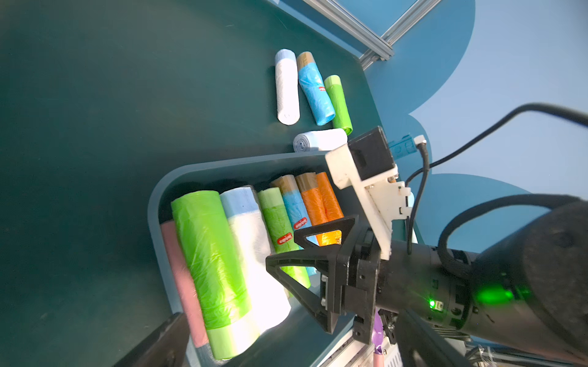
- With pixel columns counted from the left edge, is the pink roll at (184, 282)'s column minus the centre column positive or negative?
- negative
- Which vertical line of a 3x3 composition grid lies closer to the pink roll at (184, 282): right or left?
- left
